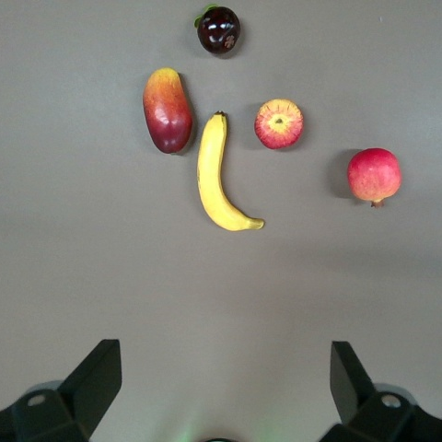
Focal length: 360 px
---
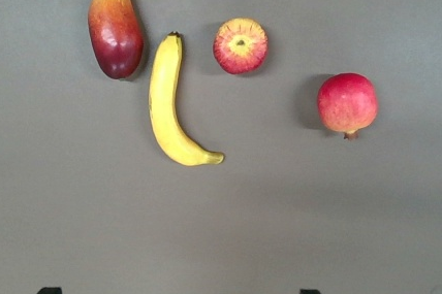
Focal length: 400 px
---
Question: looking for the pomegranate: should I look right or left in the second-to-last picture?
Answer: right

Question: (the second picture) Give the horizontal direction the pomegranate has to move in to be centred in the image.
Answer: left

